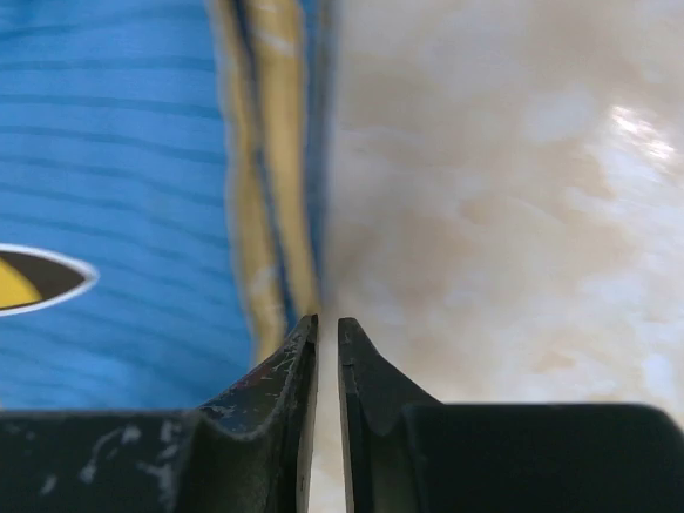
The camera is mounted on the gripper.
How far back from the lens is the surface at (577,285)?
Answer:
about 5.1 inches
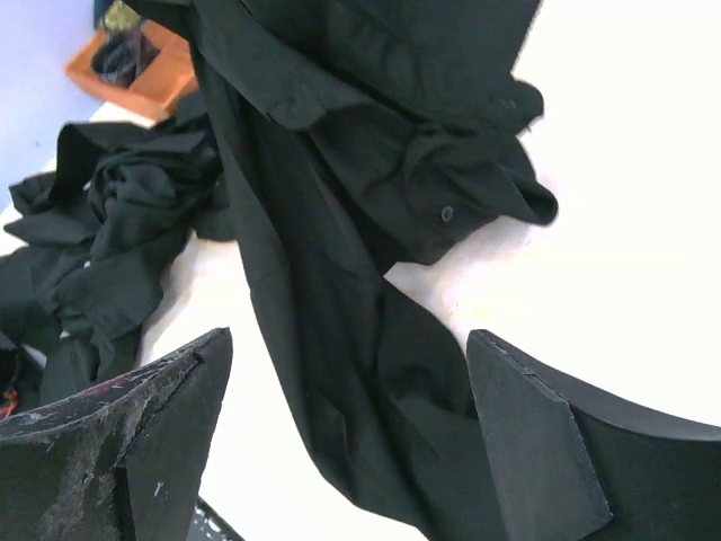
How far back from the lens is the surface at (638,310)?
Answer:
about 14.5 inches
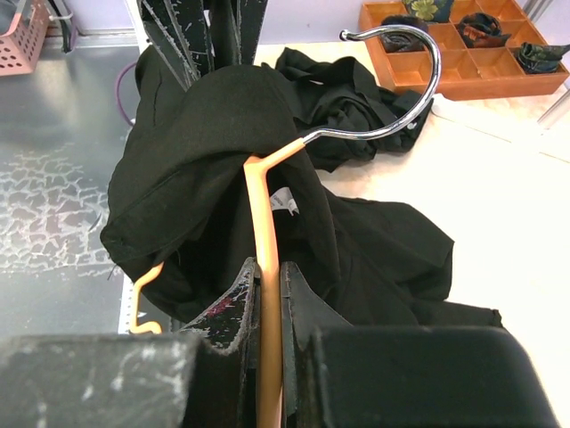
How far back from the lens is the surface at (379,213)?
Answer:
about 20.7 inches
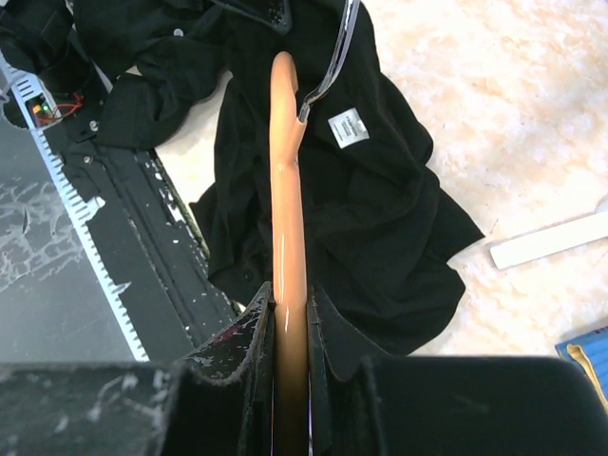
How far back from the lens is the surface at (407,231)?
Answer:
about 17.0 inches
